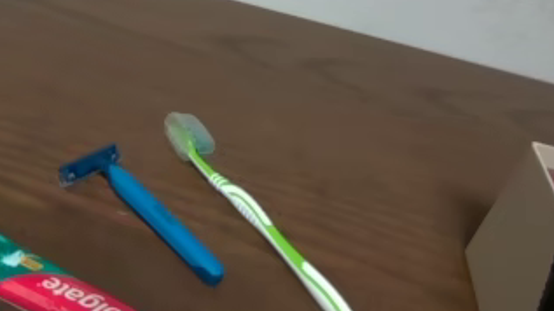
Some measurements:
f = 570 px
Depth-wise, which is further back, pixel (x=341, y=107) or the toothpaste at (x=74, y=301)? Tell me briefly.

pixel (x=341, y=107)

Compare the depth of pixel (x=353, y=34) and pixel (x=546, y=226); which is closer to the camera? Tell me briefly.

That's pixel (x=546, y=226).

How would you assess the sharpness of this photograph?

The image is somewhat soft and lacks fine detail, although the main objects remain recognisable.

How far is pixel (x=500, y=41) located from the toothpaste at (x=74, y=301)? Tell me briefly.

It comes to 20.7in.

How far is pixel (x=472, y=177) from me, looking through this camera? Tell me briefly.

Depth: 17.9in.

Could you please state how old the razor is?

The age of the razor cannot be determined from the photograph.

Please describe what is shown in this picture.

The picture shows a blue razor, a green and white toothbrush with a translucent head cover, part of a red and green Colgate package, and part of a pale box-like object on a brown wood-grain surface.

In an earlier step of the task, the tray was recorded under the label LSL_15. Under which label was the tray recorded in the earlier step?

The tray was recorded under the label LSL_15.

